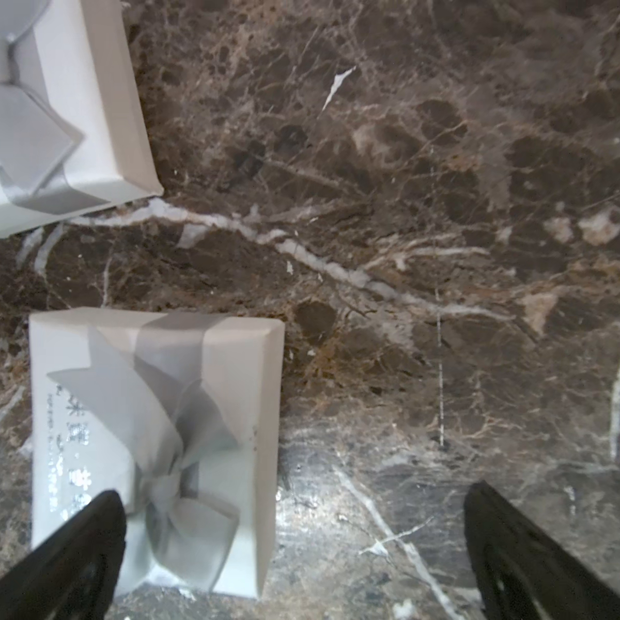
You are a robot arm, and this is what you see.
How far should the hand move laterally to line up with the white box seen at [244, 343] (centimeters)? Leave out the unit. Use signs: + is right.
-1.5
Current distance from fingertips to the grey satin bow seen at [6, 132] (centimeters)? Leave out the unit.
12.8
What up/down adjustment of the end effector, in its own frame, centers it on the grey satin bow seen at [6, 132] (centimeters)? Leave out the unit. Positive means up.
8.6
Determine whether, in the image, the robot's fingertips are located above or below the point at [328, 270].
below
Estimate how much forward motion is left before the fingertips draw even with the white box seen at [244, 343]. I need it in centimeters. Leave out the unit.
2.4
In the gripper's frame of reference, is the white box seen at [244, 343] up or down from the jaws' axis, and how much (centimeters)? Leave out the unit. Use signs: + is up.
3.4
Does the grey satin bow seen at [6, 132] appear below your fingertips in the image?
no
